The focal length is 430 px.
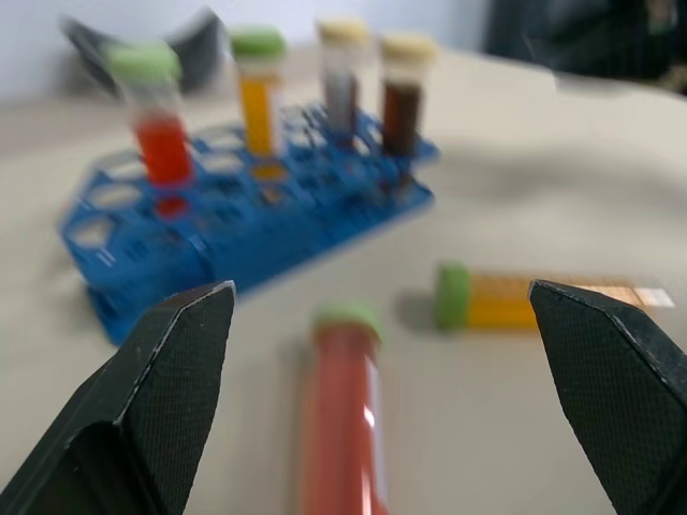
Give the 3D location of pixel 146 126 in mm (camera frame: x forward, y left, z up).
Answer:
(240, 112, 76)

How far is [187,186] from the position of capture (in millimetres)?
266

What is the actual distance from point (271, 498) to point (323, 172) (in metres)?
0.194

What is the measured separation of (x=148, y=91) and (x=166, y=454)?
214 mm

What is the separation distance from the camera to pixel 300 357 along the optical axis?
0.684 ft

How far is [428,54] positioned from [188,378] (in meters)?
0.248

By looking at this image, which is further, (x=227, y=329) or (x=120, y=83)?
(x=120, y=83)

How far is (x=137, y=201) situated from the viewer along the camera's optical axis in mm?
253

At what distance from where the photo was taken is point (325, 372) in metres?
0.178

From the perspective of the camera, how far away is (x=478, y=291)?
0.219m

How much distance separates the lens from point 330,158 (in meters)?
0.300

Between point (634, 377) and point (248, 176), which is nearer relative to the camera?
point (634, 377)

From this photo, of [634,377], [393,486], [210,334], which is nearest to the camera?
[634,377]

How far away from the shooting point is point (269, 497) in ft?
0.510

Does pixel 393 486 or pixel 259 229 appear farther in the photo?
pixel 259 229

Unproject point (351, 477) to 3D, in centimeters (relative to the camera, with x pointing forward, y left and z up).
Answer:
(14.4, -0.3, -7.5)

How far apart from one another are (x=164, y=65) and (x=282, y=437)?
7.79 inches

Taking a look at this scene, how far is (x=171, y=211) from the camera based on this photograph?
0.244m

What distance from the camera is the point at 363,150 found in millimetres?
310

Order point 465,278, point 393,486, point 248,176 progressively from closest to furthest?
1. point 393,486
2. point 465,278
3. point 248,176

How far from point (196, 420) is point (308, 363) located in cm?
13.2

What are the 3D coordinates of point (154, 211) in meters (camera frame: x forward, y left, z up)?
(0.245, 0.110, 0.028)
